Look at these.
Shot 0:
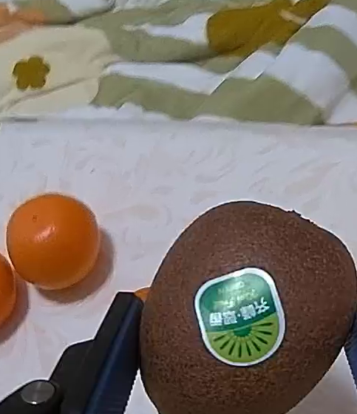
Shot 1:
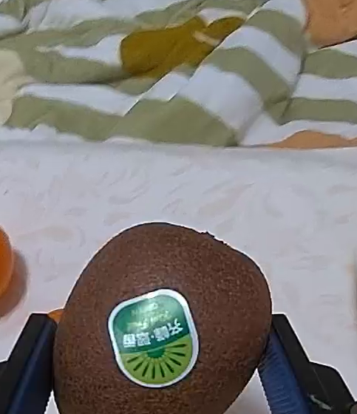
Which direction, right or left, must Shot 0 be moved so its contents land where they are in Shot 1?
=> Left.
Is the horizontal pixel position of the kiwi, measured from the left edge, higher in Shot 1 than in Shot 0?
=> No.
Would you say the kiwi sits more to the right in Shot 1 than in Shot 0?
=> No.
